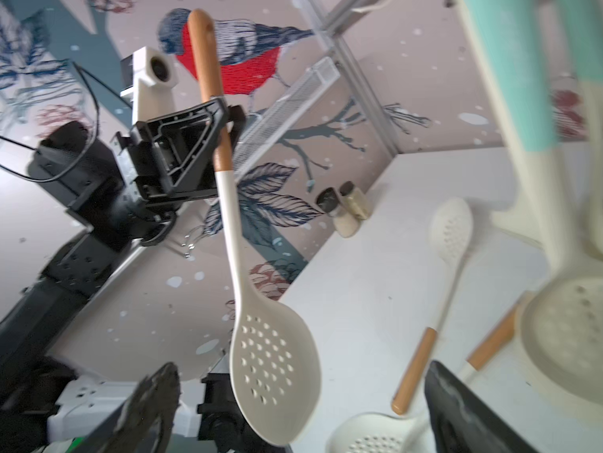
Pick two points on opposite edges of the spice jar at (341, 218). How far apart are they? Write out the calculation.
Physical size ≈ 14.1 cm
Edge pixels: (321, 192), (353, 234)
Apparent size = √((353 − 321)² + (234 − 192)²) = 53 px
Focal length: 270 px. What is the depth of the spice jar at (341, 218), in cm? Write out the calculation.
Distance from the camera = focal length × physical size ÷ apparent size = 270 × 14.1 ÷ 53 = 71.8 cm
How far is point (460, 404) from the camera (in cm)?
7.8
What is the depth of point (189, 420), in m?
0.402
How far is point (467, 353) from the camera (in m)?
0.377
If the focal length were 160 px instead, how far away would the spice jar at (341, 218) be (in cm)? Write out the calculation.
Distance from the camera = focal length × physical size ÷ apparent size = 160 × 14.1 ÷ 53 = 42.6 cm
